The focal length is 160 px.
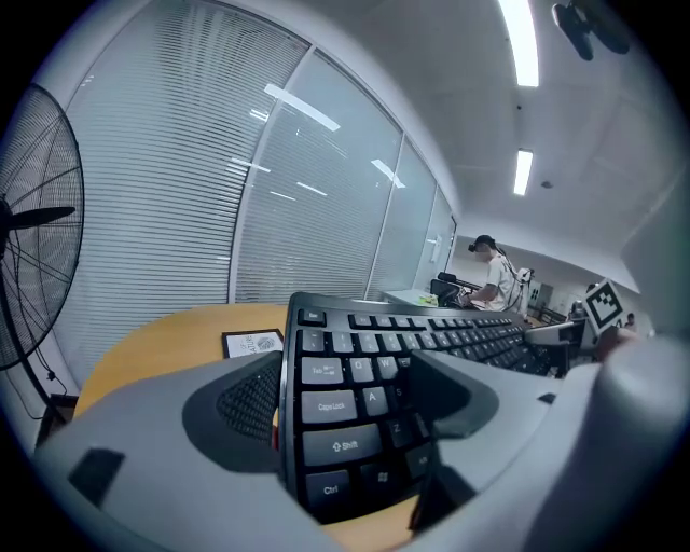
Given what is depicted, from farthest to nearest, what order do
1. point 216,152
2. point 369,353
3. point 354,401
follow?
point 216,152 > point 369,353 > point 354,401

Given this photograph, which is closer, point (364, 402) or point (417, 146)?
point (364, 402)

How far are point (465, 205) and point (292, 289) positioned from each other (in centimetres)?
376.0

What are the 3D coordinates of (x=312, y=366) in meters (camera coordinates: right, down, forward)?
(-0.018, 0.047, 0.077)

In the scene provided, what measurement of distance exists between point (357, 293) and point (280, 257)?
0.714 m

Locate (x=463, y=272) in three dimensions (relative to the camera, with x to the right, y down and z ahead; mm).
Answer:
(2513, -62, 3056)

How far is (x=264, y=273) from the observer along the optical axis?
30.66 inches

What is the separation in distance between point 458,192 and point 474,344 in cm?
339.2

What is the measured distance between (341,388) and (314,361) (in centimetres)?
2.0

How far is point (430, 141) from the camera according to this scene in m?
1.439

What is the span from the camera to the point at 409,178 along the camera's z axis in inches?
53.28

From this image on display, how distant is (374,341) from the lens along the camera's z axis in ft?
0.319

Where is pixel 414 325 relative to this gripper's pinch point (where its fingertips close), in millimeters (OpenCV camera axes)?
(43, -16, 3)

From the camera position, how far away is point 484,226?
8.579 ft

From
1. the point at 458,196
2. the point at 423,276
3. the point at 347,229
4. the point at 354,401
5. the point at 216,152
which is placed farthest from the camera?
the point at 458,196

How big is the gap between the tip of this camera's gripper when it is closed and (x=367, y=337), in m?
0.019

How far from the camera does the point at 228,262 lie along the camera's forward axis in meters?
0.645

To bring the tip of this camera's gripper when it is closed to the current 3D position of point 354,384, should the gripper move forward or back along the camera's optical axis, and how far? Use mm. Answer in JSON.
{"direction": "back", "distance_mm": 35}

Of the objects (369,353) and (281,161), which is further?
(281,161)

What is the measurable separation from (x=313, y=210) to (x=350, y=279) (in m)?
0.580

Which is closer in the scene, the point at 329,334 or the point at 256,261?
the point at 329,334

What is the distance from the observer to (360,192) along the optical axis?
1036 mm

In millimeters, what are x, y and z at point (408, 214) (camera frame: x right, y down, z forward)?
(614, -606, 1496)

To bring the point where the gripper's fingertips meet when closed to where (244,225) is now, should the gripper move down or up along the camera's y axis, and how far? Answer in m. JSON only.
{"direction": "up", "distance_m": 0.276}

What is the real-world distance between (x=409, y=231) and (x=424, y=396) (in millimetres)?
1727

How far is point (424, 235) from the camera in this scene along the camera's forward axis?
1872mm

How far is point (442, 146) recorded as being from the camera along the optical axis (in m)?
1.657
